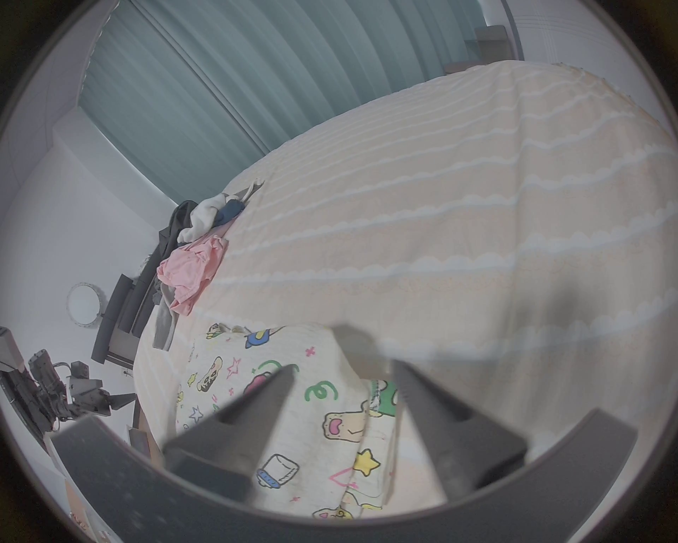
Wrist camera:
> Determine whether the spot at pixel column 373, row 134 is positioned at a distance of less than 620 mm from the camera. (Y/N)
Y
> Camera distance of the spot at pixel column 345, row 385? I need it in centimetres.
11.4 cm
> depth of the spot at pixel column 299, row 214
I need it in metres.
0.337 m
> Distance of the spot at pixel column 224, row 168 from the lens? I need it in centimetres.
139.6 cm
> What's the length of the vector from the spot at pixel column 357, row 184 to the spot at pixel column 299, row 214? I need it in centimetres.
12.2 cm
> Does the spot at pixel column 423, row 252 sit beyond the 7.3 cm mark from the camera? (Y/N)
Y
